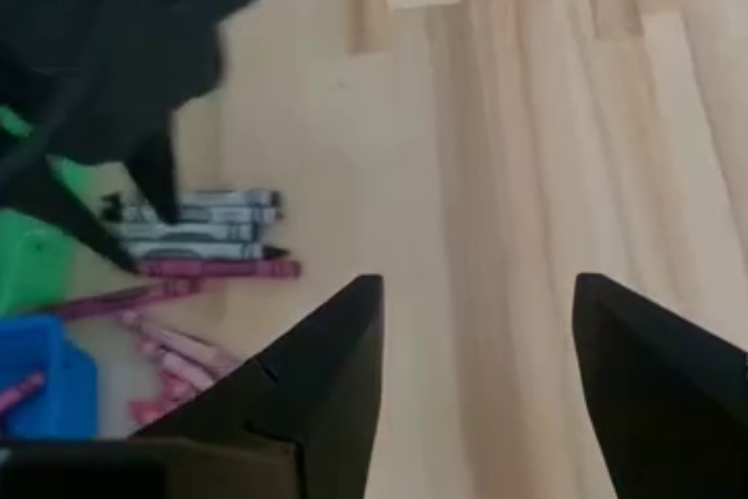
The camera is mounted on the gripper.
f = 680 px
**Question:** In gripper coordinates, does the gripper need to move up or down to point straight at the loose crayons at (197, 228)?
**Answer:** down

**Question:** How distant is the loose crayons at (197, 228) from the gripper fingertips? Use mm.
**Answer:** 257 millimeters

